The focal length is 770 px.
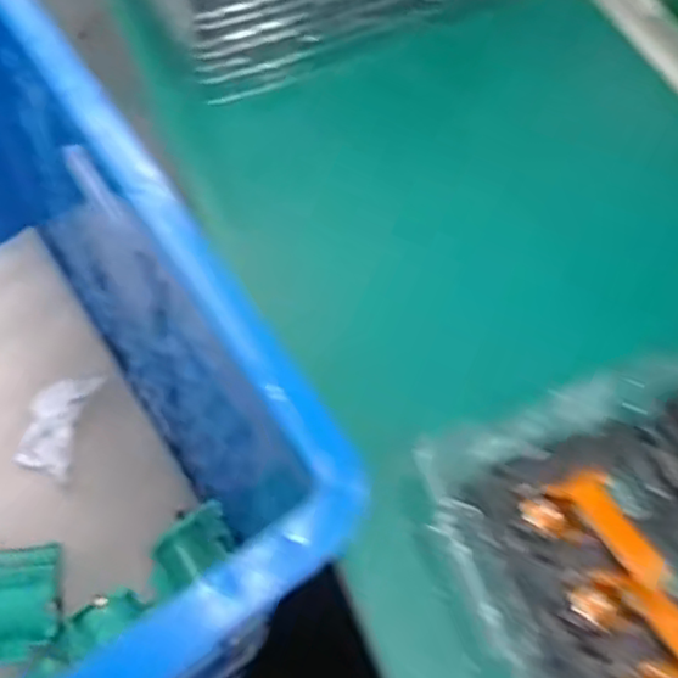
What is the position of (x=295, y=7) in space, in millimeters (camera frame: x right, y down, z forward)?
(-27, -193, 422)

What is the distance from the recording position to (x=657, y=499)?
1.110 feet

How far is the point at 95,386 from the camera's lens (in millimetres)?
686

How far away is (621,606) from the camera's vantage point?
1.035 feet

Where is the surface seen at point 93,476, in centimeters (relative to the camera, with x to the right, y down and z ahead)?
(-23.7, 12.5, 72.9)

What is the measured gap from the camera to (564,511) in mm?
335

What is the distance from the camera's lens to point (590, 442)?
34.2 centimetres

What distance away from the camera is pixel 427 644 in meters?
0.342

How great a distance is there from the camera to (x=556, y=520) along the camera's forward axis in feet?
1.064

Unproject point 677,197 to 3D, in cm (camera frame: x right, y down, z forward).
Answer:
(21.3, -9.6, 51.4)

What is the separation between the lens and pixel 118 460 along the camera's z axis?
737mm

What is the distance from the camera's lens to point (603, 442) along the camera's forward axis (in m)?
0.341
